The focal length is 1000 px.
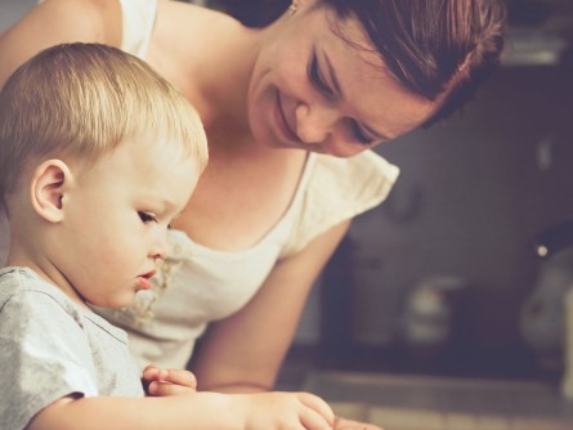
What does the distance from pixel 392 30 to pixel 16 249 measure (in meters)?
0.40

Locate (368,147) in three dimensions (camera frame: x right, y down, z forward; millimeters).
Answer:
(86, -70, 1060)

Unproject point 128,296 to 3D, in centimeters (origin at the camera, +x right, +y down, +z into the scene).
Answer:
(-12, 6, 77)

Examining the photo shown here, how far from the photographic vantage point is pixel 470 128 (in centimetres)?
239

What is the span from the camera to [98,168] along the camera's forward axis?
735 millimetres

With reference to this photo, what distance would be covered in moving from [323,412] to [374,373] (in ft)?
4.54

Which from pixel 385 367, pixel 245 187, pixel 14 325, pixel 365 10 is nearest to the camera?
pixel 14 325

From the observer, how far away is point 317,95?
3.18 feet

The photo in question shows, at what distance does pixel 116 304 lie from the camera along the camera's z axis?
770 mm

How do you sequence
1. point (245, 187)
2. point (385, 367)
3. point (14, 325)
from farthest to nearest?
point (385, 367), point (245, 187), point (14, 325)

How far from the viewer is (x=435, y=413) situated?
175 cm

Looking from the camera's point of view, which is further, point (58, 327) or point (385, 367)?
point (385, 367)

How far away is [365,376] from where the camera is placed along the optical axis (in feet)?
6.70

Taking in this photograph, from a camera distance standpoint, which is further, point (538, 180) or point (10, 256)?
point (538, 180)

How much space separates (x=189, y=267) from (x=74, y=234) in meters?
0.36

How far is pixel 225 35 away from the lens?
1.14 meters

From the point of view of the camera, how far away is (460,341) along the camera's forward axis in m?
2.33

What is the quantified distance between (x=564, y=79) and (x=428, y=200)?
410 mm

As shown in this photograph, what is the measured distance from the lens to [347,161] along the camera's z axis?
129 cm

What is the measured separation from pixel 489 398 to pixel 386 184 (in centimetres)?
77

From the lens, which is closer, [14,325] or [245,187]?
[14,325]

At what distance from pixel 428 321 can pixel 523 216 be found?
365mm

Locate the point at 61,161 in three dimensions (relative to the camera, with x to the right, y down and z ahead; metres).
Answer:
(-0.16, -0.04, 0.73)
